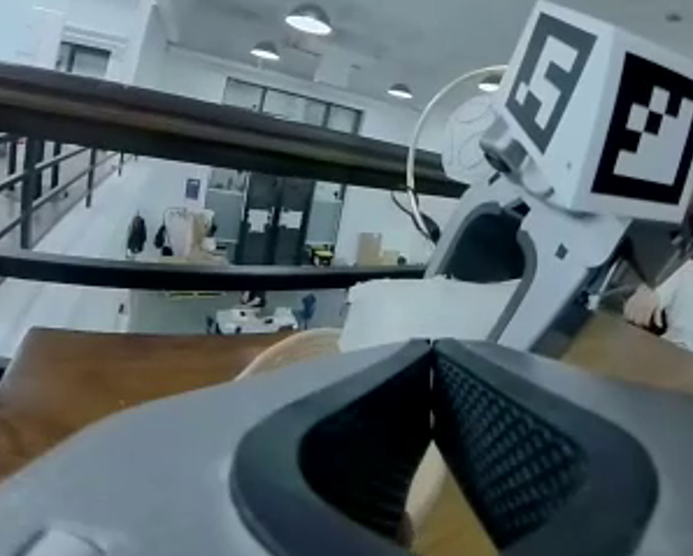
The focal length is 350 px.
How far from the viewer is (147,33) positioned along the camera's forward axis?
12.551ft

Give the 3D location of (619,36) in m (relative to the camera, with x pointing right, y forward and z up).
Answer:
(0.095, 0.079, 0.082)

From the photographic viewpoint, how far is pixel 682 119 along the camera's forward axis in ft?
0.283

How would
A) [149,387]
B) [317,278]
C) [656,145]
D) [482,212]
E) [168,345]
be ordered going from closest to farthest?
[656,145] < [482,212] < [149,387] < [168,345] < [317,278]

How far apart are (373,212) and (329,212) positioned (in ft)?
3.885

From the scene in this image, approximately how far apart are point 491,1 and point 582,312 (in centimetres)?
565.8

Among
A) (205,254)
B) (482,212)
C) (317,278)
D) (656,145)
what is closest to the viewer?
(656,145)

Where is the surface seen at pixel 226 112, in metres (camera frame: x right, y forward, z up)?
(-0.169, 0.442, 0.210)

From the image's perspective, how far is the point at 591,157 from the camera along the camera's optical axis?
0.330 ft

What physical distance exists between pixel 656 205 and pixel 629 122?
0.129ft

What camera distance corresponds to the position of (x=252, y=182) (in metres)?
8.334

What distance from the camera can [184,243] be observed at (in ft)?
25.000

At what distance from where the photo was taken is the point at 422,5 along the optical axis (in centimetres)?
446.5

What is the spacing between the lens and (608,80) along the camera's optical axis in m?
0.088

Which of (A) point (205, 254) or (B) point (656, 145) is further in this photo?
(A) point (205, 254)

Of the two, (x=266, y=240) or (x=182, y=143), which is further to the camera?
(x=266, y=240)

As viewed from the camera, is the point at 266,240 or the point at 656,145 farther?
the point at 266,240

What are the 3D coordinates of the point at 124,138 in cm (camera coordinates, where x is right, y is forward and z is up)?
(-28.4, 40.2, 15.3)

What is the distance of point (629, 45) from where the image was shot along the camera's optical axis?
0.079 m

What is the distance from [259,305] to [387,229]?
4.098 m

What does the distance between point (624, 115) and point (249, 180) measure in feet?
28.814

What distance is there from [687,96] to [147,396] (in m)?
0.496

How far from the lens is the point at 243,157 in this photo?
47.0 cm
